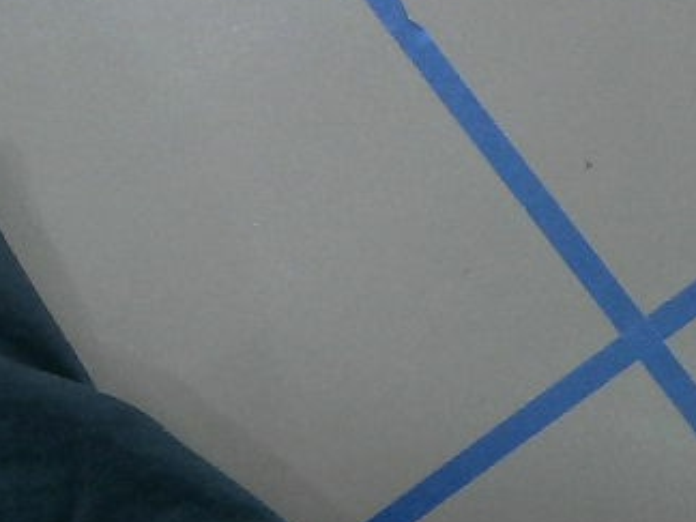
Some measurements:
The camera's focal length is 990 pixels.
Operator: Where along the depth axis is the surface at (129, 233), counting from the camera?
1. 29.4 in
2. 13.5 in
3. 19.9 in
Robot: 2.
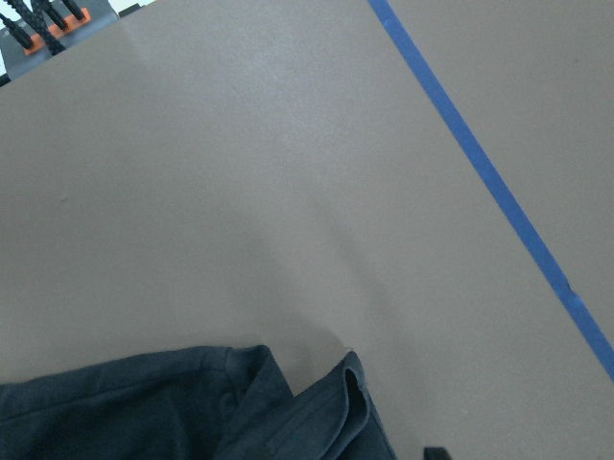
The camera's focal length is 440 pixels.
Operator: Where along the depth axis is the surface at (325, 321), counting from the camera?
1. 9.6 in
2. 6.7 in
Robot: 1.
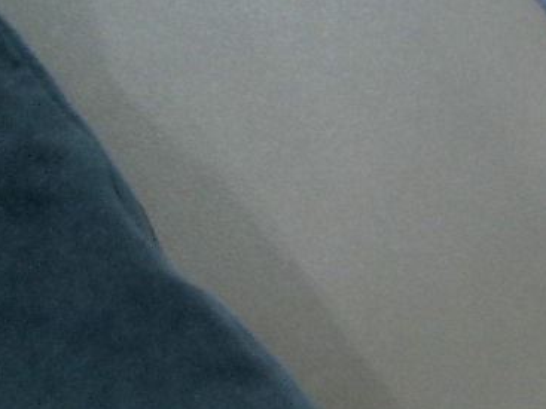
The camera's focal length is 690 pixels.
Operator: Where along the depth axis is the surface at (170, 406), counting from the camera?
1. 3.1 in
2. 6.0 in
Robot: 2.
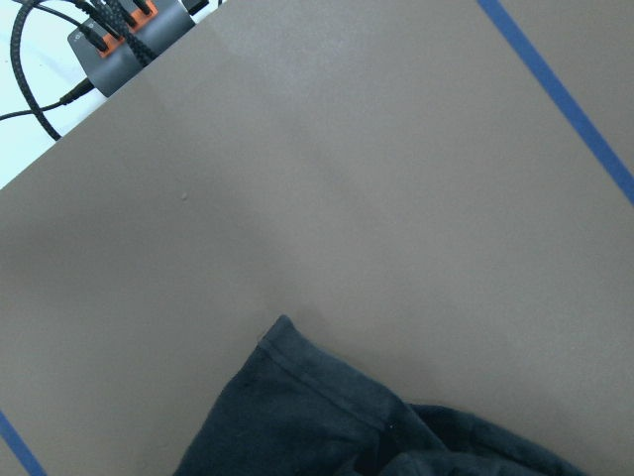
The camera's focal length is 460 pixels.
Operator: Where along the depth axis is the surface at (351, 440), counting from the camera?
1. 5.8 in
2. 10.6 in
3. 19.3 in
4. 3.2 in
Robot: 2.
